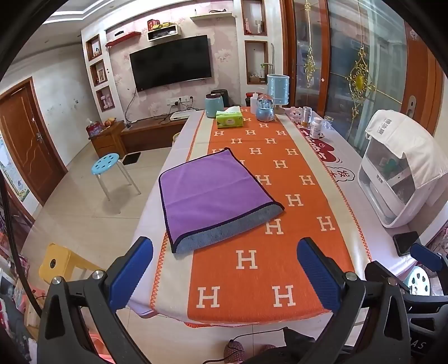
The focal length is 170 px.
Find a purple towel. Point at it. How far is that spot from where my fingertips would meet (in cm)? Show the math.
Where the fingertips would meet: at (222, 234), depth: about 13.1 cm
Purple towel: at (212, 200), depth: about 48.7 cm
Ahead = object depth - fingertip depth = 48.7 - 13.1 = 35.6 cm
Right of the fingertips: about -2.9 cm
Down from the fingertips: about -0.4 cm
Total distance = sqrt(ahead^2 + right^2 + down^2) = sqrt(35.6^2 + (-2.9)^2 + (-0.4)^2) = 35.7 cm
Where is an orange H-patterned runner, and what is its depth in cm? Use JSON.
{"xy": [249, 277], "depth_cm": 32.4}
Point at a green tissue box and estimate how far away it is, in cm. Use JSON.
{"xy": [231, 118], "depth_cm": 81.7}
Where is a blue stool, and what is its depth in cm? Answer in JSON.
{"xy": [105, 163], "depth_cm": 129.8}
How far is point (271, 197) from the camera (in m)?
0.479
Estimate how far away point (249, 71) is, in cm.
192.8
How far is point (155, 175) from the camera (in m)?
1.898
